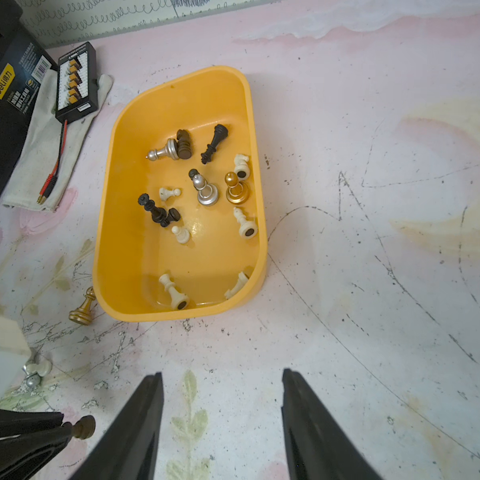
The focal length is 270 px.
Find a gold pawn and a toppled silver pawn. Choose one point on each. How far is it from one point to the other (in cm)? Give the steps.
Gold pawn: pixel (82, 314), depth ≈ 29.6 cm
Toppled silver pawn: pixel (207, 189), depth ≈ 29.5 cm
Offset across the image ≈ 18.8 cm
Depth offset = 29.6 − 29.5 = 0.1 cm
Distance = √(offset across the image² + depth offset²) = √(18.8² + 0.1²) = 18.8 cm
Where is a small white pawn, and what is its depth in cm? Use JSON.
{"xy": [180, 299], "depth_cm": 26.5}
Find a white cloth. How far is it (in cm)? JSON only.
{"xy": [36, 162], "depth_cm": 42.1}
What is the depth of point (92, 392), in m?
0.282
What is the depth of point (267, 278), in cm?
26.2
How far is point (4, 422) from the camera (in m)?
0.183
